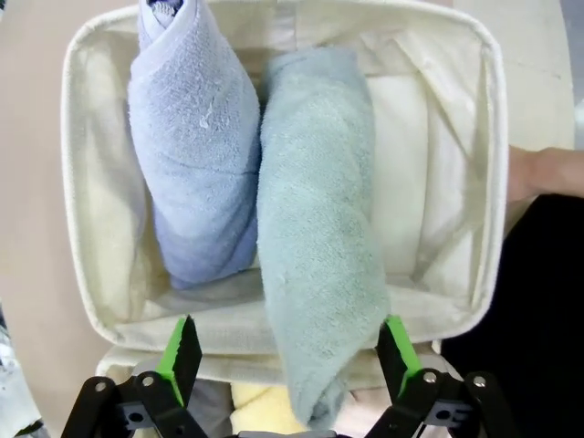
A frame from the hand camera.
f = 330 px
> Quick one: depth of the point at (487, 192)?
Approximately 20.3 cm.
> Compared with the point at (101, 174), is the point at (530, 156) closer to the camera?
No.
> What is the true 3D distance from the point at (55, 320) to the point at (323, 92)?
Approximately 42.2 cm.
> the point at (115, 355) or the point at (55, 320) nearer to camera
The point at (115, 355).
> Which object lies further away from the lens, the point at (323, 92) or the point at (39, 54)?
The point at (39, 54).
